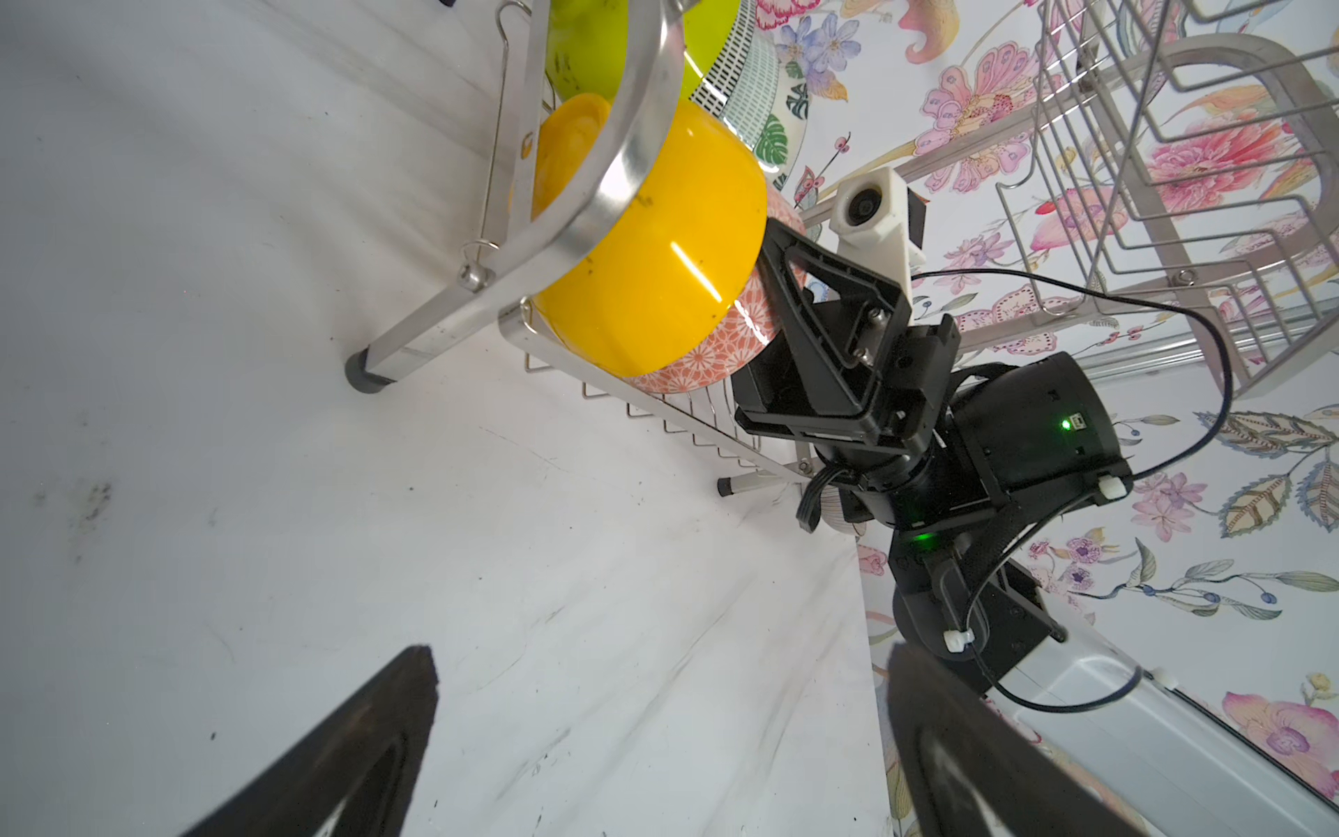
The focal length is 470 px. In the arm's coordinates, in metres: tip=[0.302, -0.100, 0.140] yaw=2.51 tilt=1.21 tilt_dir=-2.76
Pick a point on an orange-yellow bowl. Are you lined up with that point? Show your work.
Orange-yellow bowl: at (652, 253)
Spot straight below the gripper: (342, 671)
Offset right in the image ≈ 0.011 m
Offset up in the image ≈ 0.118 m
Image right, in the arm's axes = (cos(yaw), sin(yaw)) = (cos(2.51), sin(2.51)) = (-0.807, 0.590)
Image up, in the arm's axes = (-sin(yaw), cos(yaw)) = (-0.590, -0.807)
Move = offset right × image right + offset up × image up = 0.011 × (-0.807, 0.590) + 0.118 × (-0.590, -0.807) = (-0.078, -0.089) m
Target = tip + move = (0.302, -0.100) + (-0.078, -0.089) = (0.224, -0.189) m
Length of the move = √((-0.078)² + (-0.089)²) = 0.118 m
Lined up (within 0.02 m)? 0.118 ≥ 0.02, so no
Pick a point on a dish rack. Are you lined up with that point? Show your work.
Dish rack: at (634, 144)
Spot straight below the gripper: (342, 671)
Offset right in the image ≈ -0.024 m (measured in the arm's xy plane; from this camera angle, the point appears right of the landing spot)
Offset up in the image ≈ 0.115 m
Image right, in the arm's axes = (cos(yaw), sin(yaw)) = (cos(2.51), sin(2.51)) = (-0.807, 0.590)
Image up, in the arm's axes = (-sin(yaw), cos(yaw)) = (-0.590, -0.807)
Move = offset right × image right + offset up × image up = -0.024 × (-0.807, 0.590) + 0.115 × (-0.590, -0.807) = (-0.048, -0.107) m
Target = tip + move = (0.302, -0.100) + (-0.048, -0.107) = (0.254, -0.207) m
Length of the move = √((-0.048)² + (-0.107)²) = 0.117 m
Lined up (within 0.02 m)? 0.117 ≥ 0.02, so no
